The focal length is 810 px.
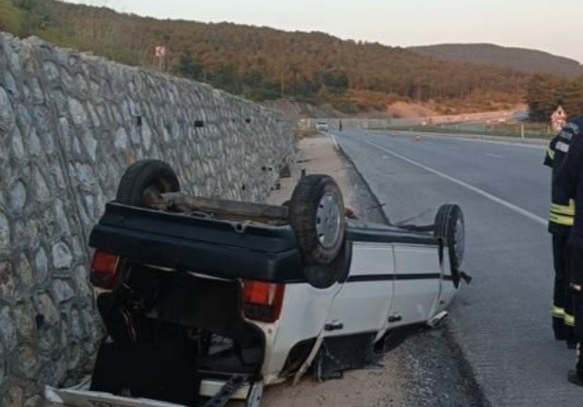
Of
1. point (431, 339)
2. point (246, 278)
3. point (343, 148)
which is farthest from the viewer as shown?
point (343, 148)

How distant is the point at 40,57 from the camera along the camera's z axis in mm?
5793

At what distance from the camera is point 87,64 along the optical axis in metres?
7.04

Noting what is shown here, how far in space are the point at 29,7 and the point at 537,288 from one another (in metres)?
9.84

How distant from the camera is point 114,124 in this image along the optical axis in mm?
7289

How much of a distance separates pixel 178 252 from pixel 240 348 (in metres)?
0.71

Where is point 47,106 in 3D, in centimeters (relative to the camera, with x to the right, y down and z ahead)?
(-170, -68, 567)

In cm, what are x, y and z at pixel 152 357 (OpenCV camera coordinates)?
(-75, 83, 442)

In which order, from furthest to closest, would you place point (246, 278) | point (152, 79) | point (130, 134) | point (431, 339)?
point (152, 79) > point (130, 134) > point (431, 339) > point (246, 278)

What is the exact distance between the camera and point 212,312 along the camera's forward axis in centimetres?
470

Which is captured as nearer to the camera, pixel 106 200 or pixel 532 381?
pixel 532 381

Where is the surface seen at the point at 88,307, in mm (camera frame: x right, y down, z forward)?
(-1374, 706, 5520)

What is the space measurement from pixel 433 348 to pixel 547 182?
13569 mm

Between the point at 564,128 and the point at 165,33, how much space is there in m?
54.8

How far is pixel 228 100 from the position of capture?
15109 millimetres

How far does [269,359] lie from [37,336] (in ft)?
4.50

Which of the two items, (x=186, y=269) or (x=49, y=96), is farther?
(x=49, y=96)

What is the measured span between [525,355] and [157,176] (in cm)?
288

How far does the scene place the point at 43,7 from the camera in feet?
46.2

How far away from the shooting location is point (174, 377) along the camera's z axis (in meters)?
4.39

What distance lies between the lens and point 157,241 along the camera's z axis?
4375mm

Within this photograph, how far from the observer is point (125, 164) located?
7281 mm

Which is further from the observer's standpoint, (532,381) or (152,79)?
(152,79)
